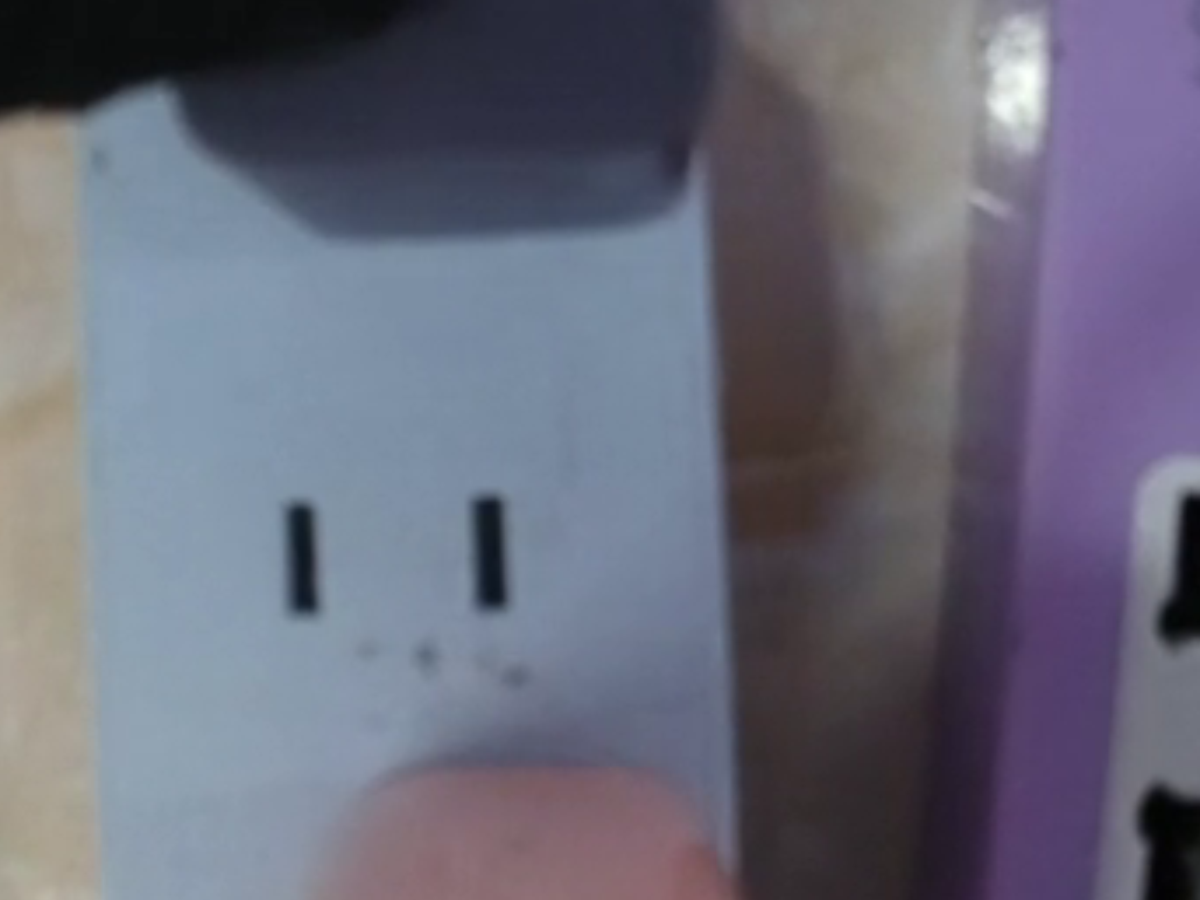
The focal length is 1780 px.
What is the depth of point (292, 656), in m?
0.12
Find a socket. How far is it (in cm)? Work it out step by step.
Location: (411, 516)
Endpoints: (88, 376), (714, 361)
Span in pixels = √((714 - 88)² + (376 - 361)²) = 626 px
True span ≈ 4.4 cm
Depth = focal length · true span / span in pixels = 1780 · 4.4 / 626 = 12.5 cm
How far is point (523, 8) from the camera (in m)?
0.09
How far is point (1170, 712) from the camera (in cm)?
10.9
